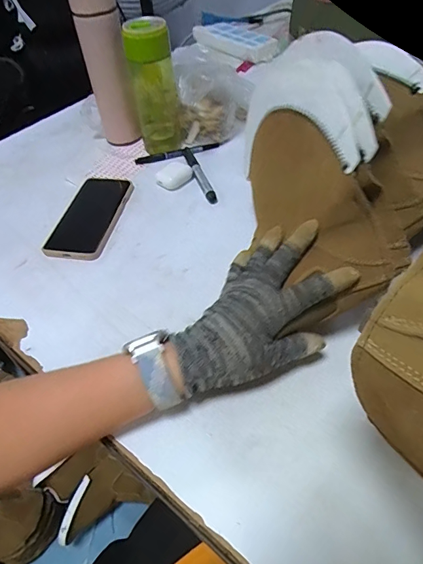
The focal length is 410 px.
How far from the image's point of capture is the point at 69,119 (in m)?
0.779

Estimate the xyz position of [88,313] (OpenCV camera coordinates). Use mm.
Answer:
(-143, 37, 473)

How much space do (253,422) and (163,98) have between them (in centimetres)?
54.1

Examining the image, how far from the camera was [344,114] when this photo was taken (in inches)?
13.48

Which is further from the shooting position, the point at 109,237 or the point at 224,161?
the point at 224,161

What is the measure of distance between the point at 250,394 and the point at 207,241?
22.6cm

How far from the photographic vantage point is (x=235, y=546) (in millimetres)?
308

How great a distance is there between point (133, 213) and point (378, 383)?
46.4 centimetres

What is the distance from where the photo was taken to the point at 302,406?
37.5 centimetres

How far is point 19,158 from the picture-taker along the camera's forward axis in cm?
71.6

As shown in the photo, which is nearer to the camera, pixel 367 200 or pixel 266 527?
pixel 266 527

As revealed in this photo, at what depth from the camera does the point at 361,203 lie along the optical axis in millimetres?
359

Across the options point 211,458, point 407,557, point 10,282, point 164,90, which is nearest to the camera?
point 407,557

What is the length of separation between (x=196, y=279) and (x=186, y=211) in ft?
0.437

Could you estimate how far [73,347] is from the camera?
1.465ft

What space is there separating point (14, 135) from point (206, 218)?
1.506 feet

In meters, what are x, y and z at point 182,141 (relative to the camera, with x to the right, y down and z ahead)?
(-0.051, -0.247, 0.709)

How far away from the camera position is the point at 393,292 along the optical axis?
0.620 feet

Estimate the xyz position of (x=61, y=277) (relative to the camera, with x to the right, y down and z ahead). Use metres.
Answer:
(-0.190, -0.006, 0.511)

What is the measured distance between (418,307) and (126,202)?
0.490 m

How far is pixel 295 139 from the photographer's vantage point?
1.250 ft

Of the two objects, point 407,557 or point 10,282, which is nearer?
point 407,557

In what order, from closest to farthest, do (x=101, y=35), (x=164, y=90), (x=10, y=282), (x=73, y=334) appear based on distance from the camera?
(x=73, y=334)
(x=10, y=282)
(x=101, y=35)
(x=164, y=90)
